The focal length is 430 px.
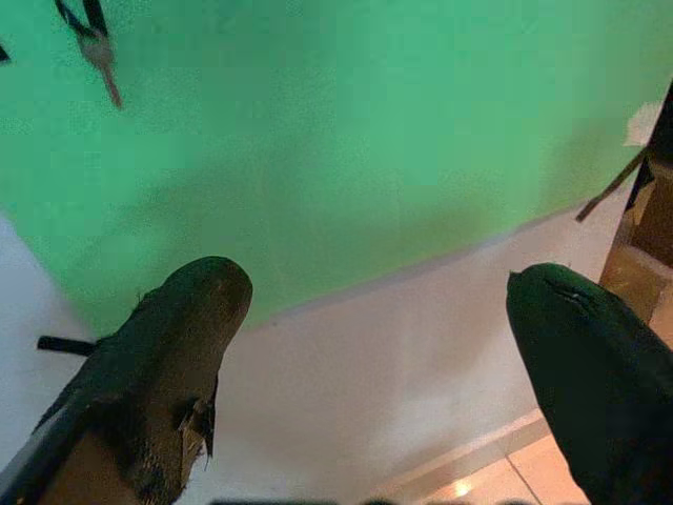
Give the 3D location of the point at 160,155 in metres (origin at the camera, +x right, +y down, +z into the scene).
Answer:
(-0.127, -0.068, 0.303)

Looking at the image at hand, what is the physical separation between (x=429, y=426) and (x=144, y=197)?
0.597 m

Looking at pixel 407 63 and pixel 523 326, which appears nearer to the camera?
pixel 523 326

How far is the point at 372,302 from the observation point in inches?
18.88

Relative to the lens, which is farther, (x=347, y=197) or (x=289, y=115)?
(x=347, y=197)

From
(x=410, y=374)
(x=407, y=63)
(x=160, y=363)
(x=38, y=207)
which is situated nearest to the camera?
(x=160, y=363)

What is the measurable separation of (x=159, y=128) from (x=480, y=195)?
12.09 inches

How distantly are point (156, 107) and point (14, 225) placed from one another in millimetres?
131

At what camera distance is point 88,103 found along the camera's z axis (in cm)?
26.9

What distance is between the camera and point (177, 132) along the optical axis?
29.8cm

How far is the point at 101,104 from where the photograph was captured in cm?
27.2

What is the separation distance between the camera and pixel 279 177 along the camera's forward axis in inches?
13.75

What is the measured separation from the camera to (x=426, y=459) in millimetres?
776

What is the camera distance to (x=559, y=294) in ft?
0.270

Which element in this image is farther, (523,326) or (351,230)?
(351,230)

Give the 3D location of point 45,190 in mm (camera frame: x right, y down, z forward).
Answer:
(-201, -41, 290)

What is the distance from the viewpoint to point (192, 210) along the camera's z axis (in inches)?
13.26

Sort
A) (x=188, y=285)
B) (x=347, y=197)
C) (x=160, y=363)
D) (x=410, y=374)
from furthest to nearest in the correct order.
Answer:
(x=410, y=374)
(x=347, y=197)
(x=188, y=285)
(x=160, y=363)

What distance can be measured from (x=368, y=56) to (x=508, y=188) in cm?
21.9

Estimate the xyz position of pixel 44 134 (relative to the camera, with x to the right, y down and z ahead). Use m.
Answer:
(-0.188, -0.074, 0.270)

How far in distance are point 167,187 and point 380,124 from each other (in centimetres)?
17.6

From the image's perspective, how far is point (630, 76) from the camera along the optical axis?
1.387ft

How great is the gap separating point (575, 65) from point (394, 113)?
7.26 inches
